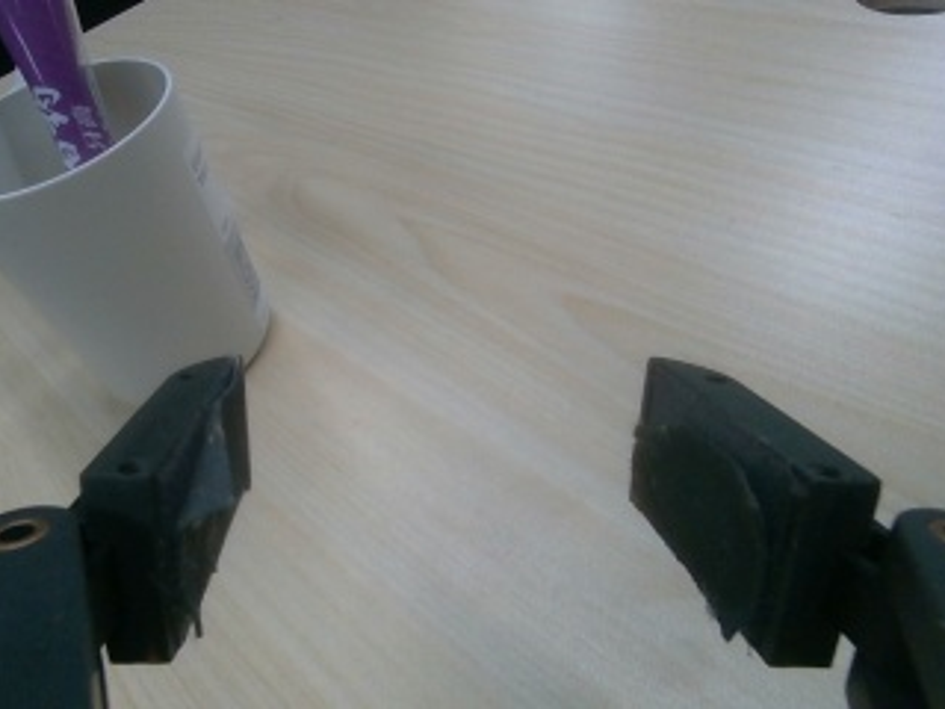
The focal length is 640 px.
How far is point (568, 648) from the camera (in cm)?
15.7
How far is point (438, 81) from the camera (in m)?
0.359
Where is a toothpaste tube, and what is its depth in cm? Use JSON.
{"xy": [63, 78], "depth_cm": 18.0}
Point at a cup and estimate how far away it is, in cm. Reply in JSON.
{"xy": [107, 237], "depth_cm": 17.4}
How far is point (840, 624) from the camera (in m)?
0.068
